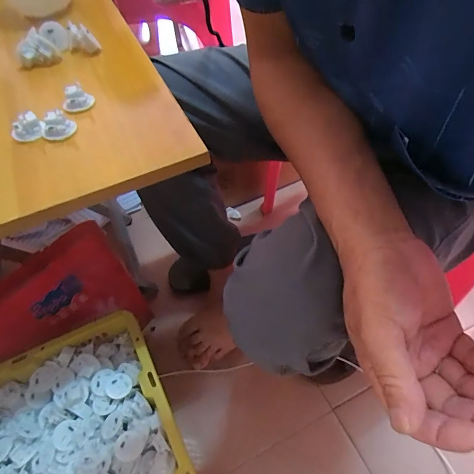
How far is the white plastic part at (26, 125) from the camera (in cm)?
34.5
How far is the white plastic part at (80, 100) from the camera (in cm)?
37.7
